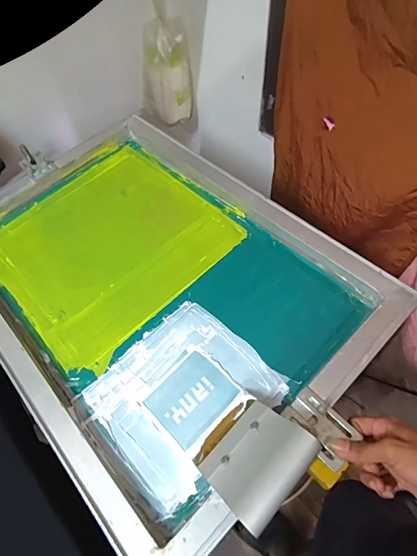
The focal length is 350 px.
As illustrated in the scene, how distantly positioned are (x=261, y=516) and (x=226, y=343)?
21.3 centimetres

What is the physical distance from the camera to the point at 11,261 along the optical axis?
610mm

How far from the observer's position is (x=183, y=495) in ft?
1.307

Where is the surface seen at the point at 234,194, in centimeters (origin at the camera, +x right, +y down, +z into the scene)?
(4.5, -14.6, 61.9)

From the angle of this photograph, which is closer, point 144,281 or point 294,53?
point 144,281

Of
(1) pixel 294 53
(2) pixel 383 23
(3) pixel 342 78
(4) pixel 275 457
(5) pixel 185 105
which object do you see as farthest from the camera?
(5) pixel 185 105

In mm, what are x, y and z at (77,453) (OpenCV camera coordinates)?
(-152, 203, 410)

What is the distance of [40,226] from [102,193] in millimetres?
129

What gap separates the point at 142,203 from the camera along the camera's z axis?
64.9cm

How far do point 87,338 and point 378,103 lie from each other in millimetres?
543

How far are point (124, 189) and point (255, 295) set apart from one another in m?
0.335

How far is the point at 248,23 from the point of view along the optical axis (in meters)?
0.683

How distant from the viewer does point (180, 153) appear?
698mm

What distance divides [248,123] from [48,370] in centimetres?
70.2

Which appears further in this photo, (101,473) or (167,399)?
(167,399)

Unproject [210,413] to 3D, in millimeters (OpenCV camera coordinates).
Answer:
(2, 169, 441)

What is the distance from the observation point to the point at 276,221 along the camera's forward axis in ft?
1.860

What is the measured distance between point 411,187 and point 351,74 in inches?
7.64

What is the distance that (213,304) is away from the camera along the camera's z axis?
0.526 metres

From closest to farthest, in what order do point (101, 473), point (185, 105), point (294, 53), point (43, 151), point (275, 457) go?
1. point (275, 457)
2. point (101, 473)
3. point (294, 53)
4. point (43, 151)
5. point (185, 105)

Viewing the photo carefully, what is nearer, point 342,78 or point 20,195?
point 342,78

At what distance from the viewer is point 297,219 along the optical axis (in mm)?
564

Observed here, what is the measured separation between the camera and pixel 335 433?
39.4 centimetres
